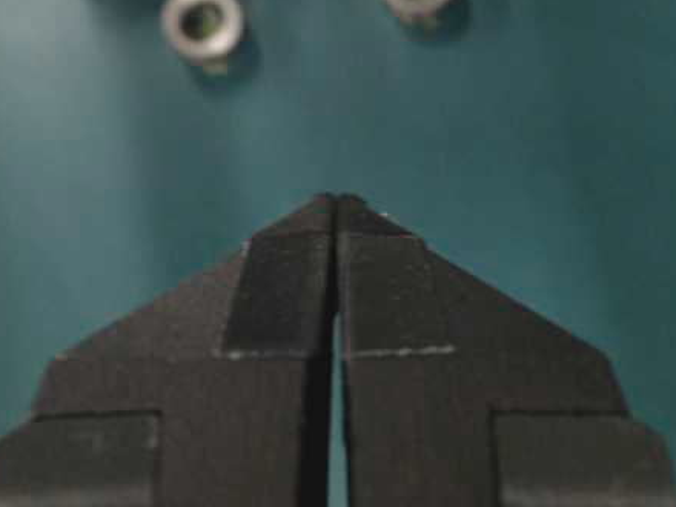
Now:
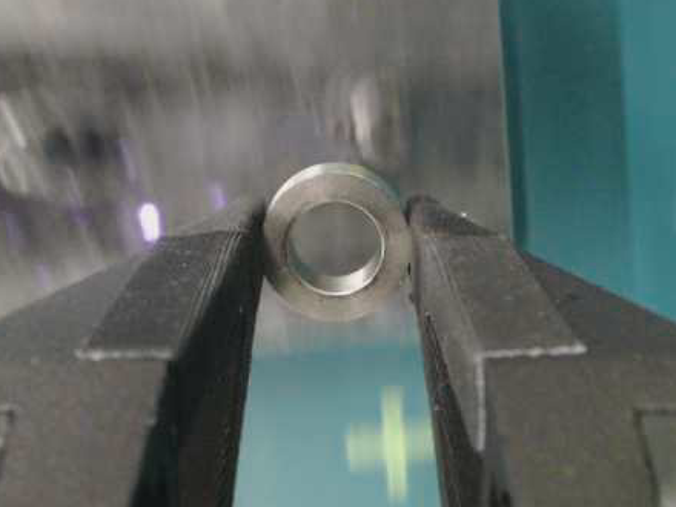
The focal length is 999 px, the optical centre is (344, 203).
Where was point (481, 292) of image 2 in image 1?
on the gripper
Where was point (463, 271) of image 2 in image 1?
on the gripper
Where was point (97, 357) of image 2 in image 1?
on the gripper
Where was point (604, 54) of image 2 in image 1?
out of view
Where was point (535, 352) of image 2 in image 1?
on the gripper
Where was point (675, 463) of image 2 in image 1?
on the gripper
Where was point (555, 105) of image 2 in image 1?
out of view
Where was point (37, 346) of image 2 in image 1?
on the gripper
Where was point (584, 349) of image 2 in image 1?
on the gripper
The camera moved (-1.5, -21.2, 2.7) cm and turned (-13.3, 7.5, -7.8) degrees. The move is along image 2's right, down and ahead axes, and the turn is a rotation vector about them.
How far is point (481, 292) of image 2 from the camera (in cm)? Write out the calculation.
In image 1: it moves with the camera, so can't triangulate
Depth ≈ 10.9 cm
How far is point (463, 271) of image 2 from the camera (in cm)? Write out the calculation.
In image 1: it moves with the camera, so can't triangulate
Depth ≈ 11.7 cm
